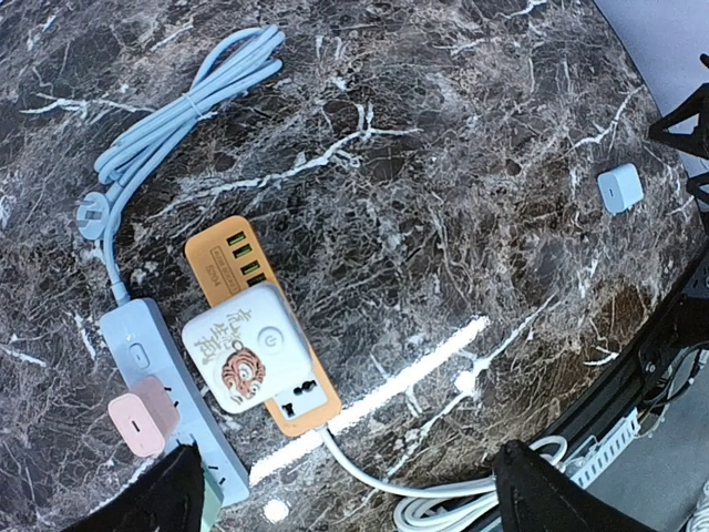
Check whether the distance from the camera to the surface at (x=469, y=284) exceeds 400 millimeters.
no
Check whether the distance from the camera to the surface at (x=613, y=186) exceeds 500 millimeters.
no
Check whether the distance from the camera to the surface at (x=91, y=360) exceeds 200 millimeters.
yes
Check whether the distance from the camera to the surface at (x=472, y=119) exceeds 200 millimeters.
yes
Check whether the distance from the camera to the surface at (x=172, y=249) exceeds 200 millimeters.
yes
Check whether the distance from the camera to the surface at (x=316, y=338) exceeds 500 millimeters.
no
